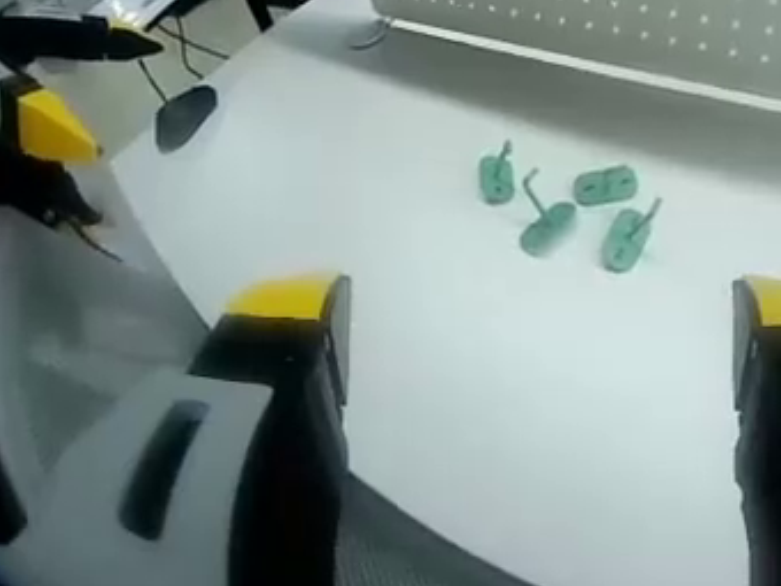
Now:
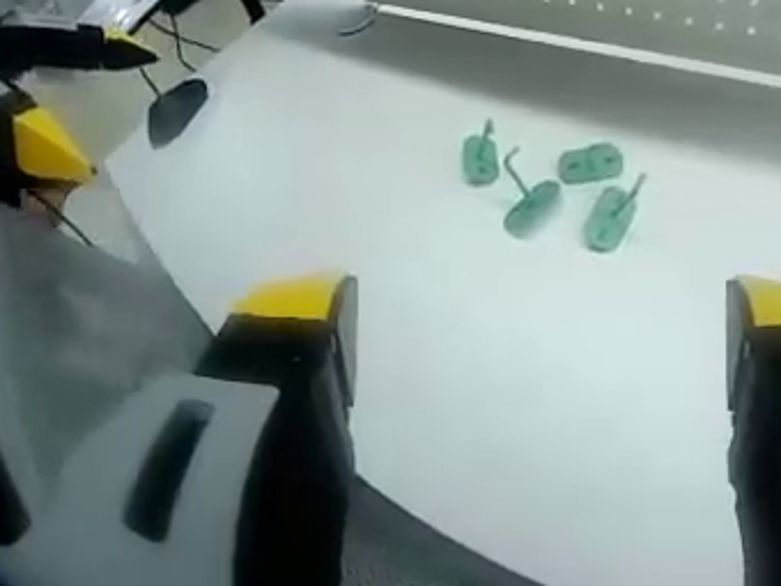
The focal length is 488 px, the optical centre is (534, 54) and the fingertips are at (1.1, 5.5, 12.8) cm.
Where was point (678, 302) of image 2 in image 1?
[686, 320]
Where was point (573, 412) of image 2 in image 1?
[584, 425]
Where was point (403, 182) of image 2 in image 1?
[417, 198]
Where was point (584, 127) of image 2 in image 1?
[598, 149]
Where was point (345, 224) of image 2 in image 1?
[358, 235]
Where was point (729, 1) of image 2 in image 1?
[743, 28]
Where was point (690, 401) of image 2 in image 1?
[694, 410]
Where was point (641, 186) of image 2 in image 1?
[657, 209]
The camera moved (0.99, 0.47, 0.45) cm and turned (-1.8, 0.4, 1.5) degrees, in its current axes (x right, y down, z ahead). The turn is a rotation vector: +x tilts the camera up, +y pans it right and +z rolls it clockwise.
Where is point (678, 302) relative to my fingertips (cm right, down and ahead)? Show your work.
Match in image 1: (686, 320)
Lens distortion: too large to triangulate
Depth by eye ≈ 24.3 cm
Right of the camera ≈ 8.2 cm
Down from the camera ≈ 14.0 cm
From the fingertips = (right, down, depth) − fingertips = (8.2, 14.0, 24.3) − (1.1, 5.5, 12.8) = (7.1, 8.5, 11.5) cm
Would the fingertips close on that exact spot? no
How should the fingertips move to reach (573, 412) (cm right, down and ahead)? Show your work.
Match in image 1: (584, 425)
Lens distortion: too large to triangulate
Depth by eye ≈ 20.2 cm
Right of the camera ≈ 2.0 cm
Down from the camera ≈ 18.5 cm
From the fingertips = (right, down, depth) − fingertips = (2.0, 18.5, 20.2) − (1.1, 5.5, 12.8) = (0.9, 13.0, 7.4) cm
Would the fingertips close on that exact spot? no
